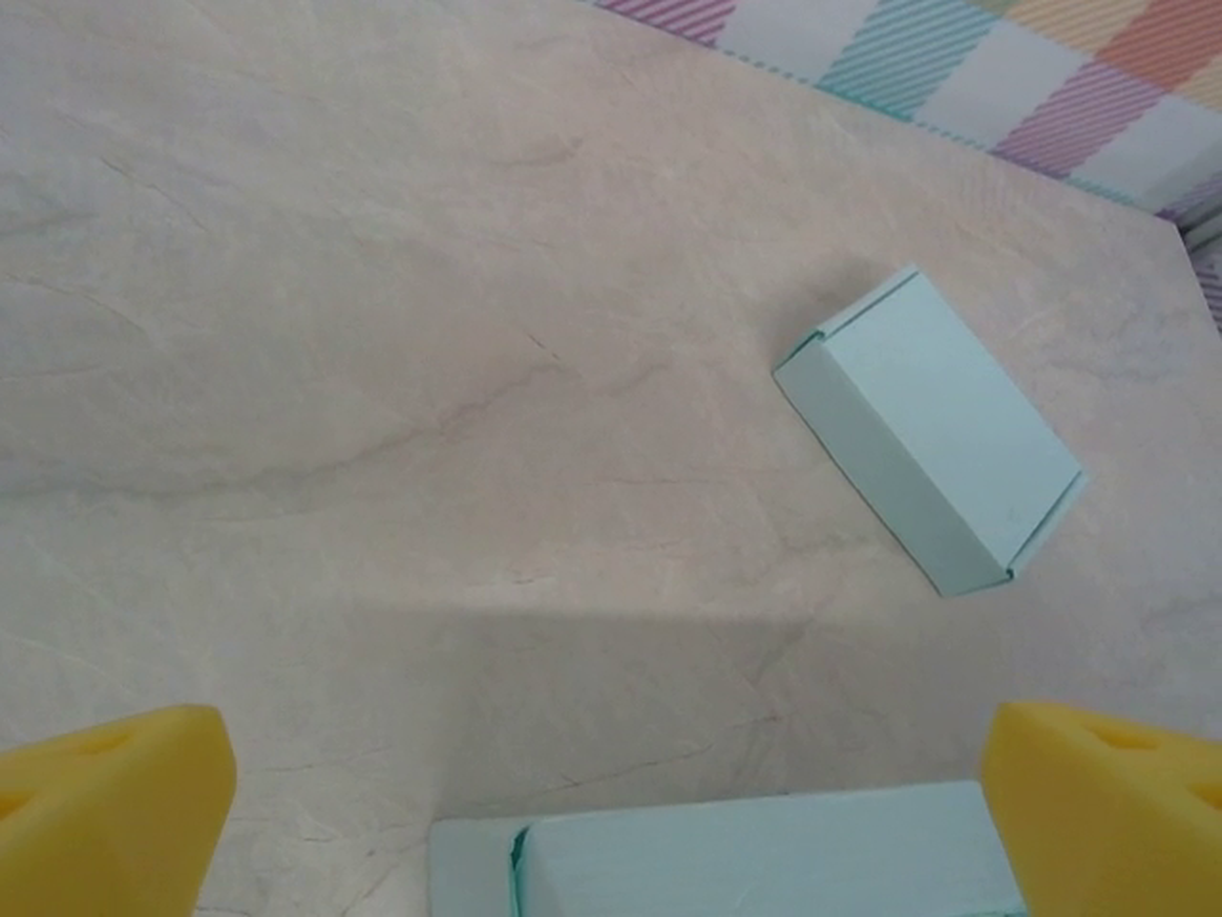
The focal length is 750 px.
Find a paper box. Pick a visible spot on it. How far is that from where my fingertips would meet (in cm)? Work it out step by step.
Where the fingertips would meet: pixel (606, 744), depth ≈ 9.3 cm
Paper box: pixel (913, 409), depth ≈ 37.6 cm
Forward = object depth − fingertip depth = 37.6 − 9.3 = 28.3 cm
Right of the fingertips ≈ 15.7 cm
Down from the fingertips ≈ -6.1 cm
Straight-line distance = √(forward² + right² + down²) = √(28.3² + 15.7² + (-6.1)²) = 32.9 cm
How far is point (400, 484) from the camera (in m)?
0.30
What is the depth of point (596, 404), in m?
0.35
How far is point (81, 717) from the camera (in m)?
0.23
